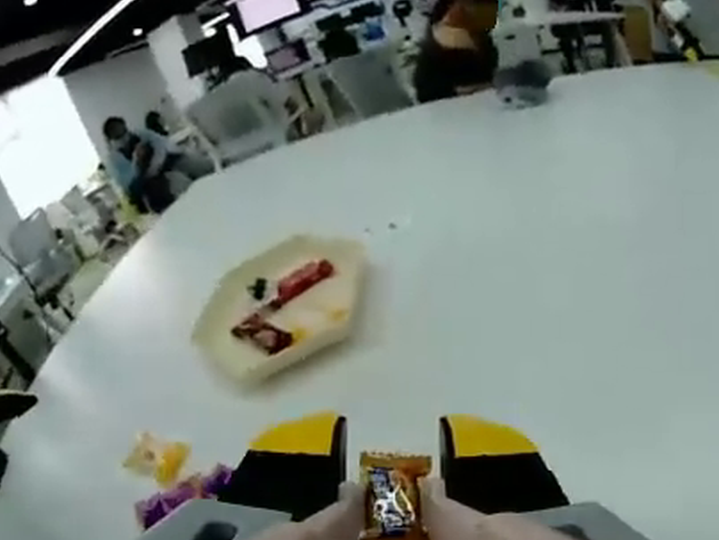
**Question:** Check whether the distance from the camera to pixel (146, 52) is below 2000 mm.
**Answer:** no

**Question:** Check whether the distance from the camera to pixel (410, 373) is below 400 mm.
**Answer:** yes

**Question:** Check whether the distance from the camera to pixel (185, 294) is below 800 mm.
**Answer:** yes

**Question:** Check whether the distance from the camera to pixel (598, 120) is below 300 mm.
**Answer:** no

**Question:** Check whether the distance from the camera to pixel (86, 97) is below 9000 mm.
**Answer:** yes

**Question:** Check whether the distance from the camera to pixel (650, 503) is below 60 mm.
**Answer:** no

